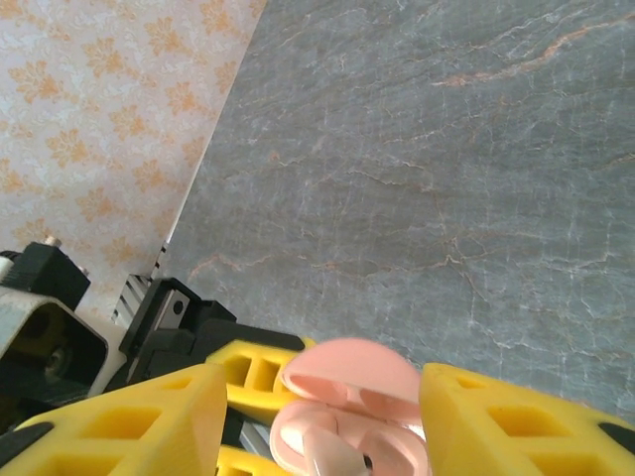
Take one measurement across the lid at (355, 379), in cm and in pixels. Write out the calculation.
Real size ≈ 2.2 cm
Edge pixels: (348, 409), (366, 340)
Apparent size = √((366 − 348)² + (409 − 340)²) = 71 px
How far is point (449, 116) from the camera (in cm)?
34.5
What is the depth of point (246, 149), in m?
0.543
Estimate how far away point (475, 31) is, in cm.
34.7
